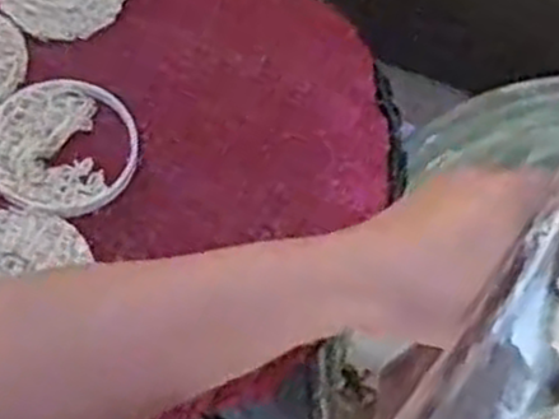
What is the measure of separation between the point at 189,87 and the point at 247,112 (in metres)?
0.039

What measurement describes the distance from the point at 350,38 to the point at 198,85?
0.099 m

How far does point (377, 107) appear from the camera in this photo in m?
0.590

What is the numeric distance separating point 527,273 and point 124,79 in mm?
321

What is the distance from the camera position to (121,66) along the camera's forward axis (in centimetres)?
59.1

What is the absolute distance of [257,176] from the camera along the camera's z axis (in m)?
0.566

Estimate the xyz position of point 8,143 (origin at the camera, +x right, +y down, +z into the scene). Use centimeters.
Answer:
(-15.6, -3.8, 54.6)

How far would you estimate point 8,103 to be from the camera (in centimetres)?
55.8

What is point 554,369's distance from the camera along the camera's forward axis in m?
0.339

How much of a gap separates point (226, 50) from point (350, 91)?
0.264ft

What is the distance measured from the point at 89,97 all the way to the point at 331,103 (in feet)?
0.477

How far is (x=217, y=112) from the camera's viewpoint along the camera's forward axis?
0.581 m

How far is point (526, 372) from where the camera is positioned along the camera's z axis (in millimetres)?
331

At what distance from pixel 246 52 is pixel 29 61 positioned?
0.134m

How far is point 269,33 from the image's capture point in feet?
1.993

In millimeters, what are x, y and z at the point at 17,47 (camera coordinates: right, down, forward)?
(-161, -100, 581)

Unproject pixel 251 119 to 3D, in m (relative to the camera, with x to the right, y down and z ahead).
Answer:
(-0.017, -0.054, 0.582)

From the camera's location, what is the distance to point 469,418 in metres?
0.314
